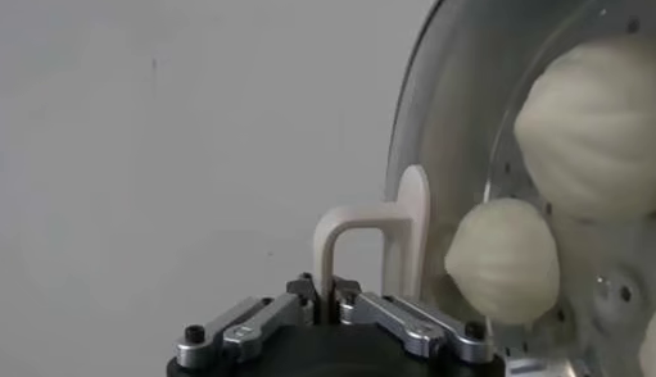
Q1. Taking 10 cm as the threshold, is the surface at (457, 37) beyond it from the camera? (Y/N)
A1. Y

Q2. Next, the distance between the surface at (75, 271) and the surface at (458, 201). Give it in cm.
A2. 46.7

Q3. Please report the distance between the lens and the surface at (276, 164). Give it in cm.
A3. 50.6

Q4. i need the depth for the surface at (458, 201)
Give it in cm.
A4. 30.7

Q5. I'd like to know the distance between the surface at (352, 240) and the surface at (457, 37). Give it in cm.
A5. 32.3

